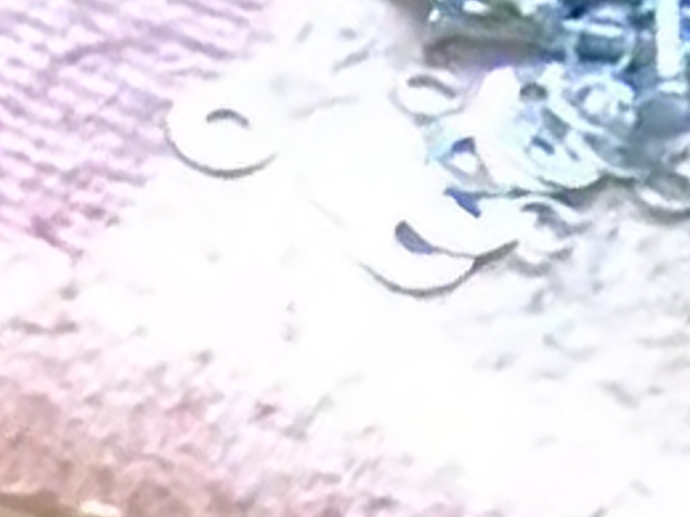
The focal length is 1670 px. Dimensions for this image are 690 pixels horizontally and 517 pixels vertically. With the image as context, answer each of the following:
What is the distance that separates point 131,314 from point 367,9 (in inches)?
3.79

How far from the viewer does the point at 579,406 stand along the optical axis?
298 mm

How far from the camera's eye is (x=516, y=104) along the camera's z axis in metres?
0.338

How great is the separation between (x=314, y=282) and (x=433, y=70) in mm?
62

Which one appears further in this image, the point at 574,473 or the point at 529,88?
the point at 529,88

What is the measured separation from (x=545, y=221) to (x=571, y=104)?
0.098 ft

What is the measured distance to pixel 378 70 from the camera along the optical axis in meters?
0.342

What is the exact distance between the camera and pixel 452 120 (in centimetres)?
33.4

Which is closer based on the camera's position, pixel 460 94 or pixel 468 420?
pixel 468 420

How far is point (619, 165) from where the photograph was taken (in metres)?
0.334

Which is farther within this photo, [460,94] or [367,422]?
[460,94]

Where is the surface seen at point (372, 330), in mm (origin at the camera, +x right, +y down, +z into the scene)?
(5, 13, 298)

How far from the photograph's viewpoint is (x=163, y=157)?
1.051 ft

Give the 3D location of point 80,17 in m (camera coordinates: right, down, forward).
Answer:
(-0.053, -0.049, 0.336)

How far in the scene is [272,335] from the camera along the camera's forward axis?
292 millimetres

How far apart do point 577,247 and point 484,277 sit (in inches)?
0.80

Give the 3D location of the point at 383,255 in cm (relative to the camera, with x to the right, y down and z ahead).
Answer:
(0.7, 0.0, 31.2)

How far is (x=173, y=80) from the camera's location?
33.2 centimetres

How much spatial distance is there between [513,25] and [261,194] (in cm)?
6.7

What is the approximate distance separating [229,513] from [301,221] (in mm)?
63

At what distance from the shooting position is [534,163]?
32.9cm
